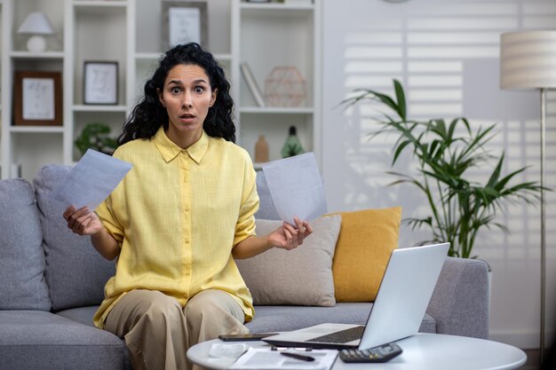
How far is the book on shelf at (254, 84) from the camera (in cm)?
437.1
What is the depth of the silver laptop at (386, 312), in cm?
179.5
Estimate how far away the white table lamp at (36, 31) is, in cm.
428.1
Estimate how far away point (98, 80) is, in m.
4.402
